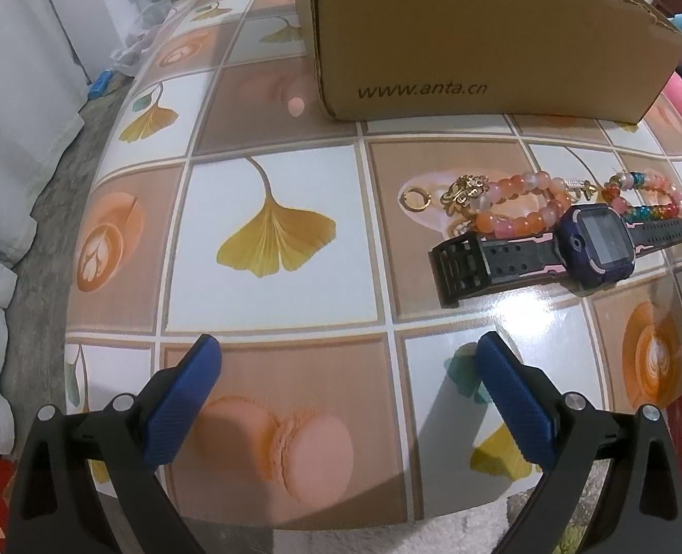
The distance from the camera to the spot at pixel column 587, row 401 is 61 mm.
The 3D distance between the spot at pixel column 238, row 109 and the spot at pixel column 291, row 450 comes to 186 mm.
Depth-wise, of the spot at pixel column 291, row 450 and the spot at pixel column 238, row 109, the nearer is the spot at pixel column 291, row 450.
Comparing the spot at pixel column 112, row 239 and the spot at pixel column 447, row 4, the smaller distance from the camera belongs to the spot at pixel column 447, row 4.
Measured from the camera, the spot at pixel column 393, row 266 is 130 mm away.
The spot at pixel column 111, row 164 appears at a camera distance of 161 mm.
